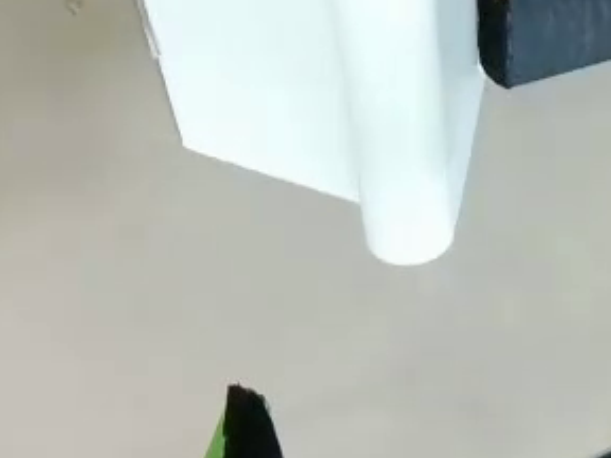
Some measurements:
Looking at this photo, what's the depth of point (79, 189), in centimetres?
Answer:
27.8
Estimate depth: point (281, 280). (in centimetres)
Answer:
33.3
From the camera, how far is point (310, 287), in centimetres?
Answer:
34.1
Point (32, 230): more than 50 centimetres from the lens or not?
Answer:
no
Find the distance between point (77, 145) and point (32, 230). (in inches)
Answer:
1.6
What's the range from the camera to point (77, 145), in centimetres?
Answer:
26.7
